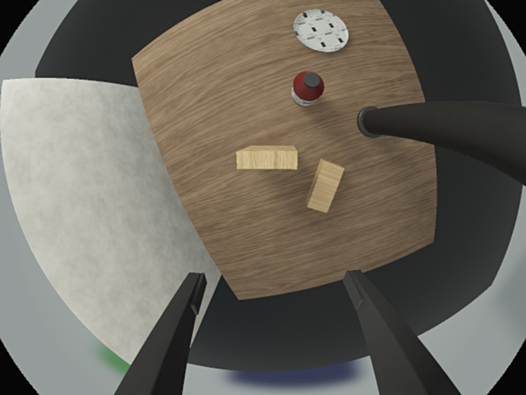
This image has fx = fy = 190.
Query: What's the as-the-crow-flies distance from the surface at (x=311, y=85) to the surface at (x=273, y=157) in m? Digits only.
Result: 0.16
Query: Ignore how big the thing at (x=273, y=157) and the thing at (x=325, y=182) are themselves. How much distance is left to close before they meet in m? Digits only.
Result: 0.07
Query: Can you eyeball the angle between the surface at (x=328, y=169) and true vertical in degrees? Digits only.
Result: 90
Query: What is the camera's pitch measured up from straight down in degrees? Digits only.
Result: 21
